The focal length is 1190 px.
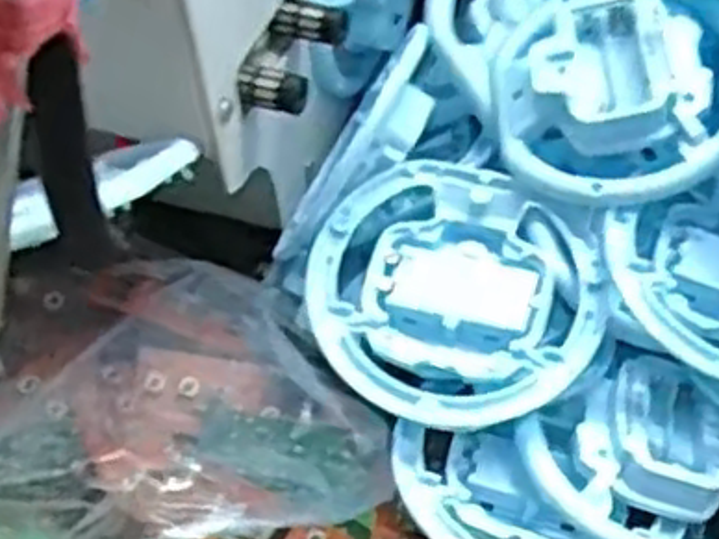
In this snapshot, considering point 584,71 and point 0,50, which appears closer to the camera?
point 0,50

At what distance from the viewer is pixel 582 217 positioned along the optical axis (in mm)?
438

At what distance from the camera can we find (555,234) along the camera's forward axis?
1.447ft

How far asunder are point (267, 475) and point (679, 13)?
9.17 inches

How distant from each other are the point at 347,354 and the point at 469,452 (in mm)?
58

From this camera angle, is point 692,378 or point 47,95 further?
point 692,378

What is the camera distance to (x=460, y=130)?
50.9cm

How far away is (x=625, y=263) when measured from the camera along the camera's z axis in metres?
0.415

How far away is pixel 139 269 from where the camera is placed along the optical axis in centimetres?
45.9

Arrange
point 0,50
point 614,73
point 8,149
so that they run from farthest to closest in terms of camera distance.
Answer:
point 614,73
point 8,149
point 0,50

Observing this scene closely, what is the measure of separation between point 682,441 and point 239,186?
191 mm

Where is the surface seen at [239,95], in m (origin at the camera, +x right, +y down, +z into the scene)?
(-0.042, -0.062, 0.439)

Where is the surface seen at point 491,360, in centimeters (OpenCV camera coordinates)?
(4.7, 3.2, 42.2)

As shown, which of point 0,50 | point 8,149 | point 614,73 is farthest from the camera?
point 614,73

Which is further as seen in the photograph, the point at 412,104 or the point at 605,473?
the point at 412,104

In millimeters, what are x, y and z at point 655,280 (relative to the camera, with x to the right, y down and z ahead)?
(105, 4, 417)

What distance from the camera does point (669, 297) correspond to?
1.356ft

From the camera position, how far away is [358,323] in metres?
0.431

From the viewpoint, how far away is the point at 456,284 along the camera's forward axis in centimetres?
44.5

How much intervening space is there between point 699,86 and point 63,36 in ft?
0.841

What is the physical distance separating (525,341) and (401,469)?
0.064 meters

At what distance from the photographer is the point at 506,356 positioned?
16.62 inches

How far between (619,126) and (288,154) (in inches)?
5.61
